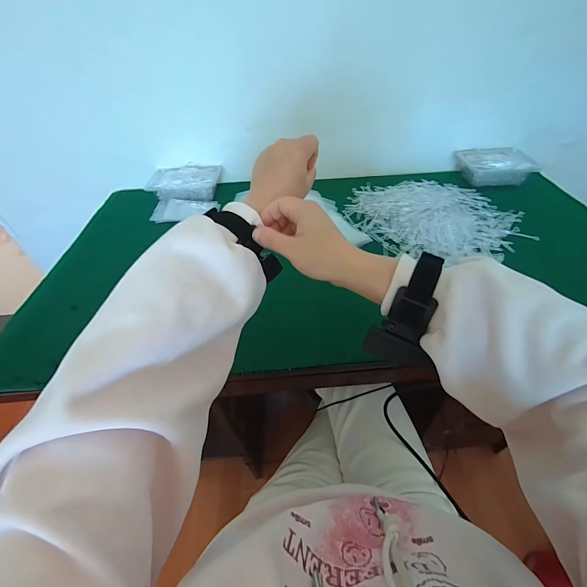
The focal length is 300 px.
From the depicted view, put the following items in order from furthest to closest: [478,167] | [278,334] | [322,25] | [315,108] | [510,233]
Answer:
1. [315,108]
2. [322,25]
3. [478,167]
4. [510,233]
5. [278,334]

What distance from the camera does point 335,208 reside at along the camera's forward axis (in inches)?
28.58

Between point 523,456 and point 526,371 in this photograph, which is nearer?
point 526,371

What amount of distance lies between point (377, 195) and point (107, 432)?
729 mm

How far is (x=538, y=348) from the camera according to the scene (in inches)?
8.35

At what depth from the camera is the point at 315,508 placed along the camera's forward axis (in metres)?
0.288

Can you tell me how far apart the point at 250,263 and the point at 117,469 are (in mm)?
181

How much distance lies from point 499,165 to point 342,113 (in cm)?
46.9

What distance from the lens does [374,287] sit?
27.2 cm

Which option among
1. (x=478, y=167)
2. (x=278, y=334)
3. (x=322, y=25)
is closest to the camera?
(x=278, y=334)

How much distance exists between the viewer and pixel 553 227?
2.598 feet

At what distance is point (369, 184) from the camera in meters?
0.818

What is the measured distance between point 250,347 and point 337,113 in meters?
0.776

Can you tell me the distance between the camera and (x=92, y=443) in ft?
0.623

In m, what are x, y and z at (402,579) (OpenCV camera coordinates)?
(0.081, 0.211, 0.222)

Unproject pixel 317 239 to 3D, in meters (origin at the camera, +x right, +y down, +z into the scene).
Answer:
(0.023, -0.050, 0.280)

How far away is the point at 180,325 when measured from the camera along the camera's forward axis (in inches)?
9.59

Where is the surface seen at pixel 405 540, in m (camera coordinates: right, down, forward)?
(0.111, 0.244, 0.296)

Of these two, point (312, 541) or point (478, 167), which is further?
point (478, 167)

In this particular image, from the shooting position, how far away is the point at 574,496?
184 mm

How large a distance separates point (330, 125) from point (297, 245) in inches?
31.78

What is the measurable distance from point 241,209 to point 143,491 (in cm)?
25.3
